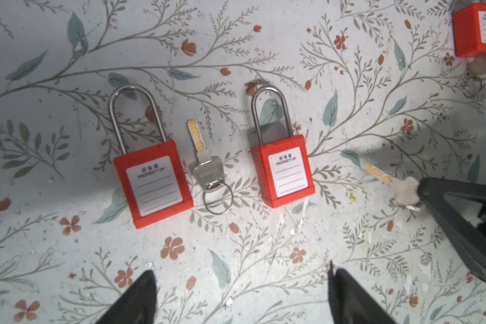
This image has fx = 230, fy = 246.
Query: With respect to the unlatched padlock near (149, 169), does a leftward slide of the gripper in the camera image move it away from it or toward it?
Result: toward it
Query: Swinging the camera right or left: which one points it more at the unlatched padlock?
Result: left
